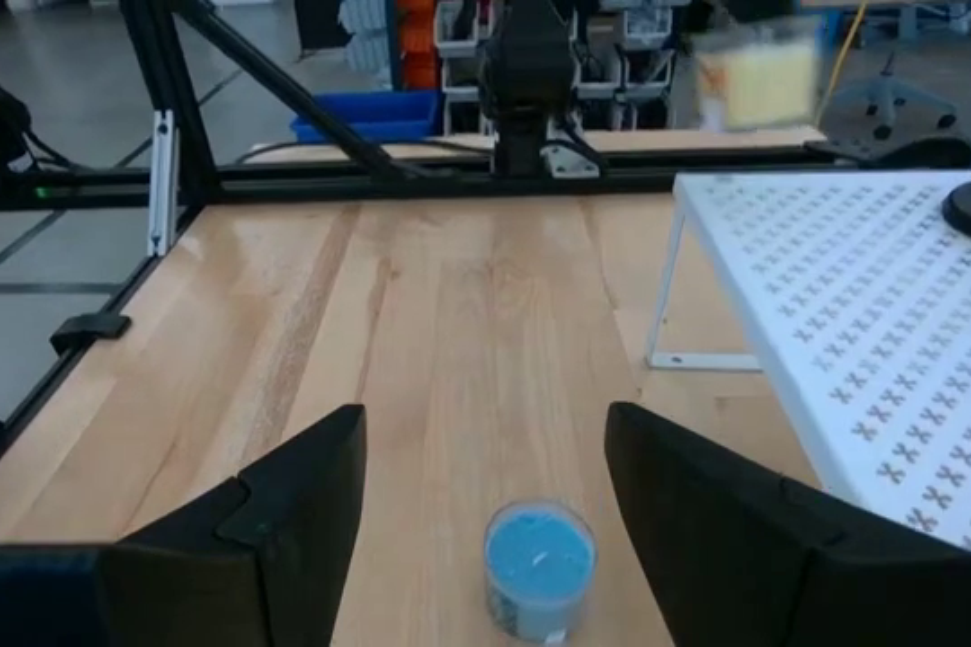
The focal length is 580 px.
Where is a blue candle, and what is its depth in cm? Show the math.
Pixel: (540, 541)
Edge pixels: (488, 571), (592, 571)
Apparent size = 592 - 488 = 104 px
True size ≈ 4.6 cm
Distance = focal length × true size / apparent size = 580 × 4.6 / 104 = 25.7 cm
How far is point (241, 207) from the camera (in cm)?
66.7
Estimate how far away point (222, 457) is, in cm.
37.1
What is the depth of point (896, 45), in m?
3.267
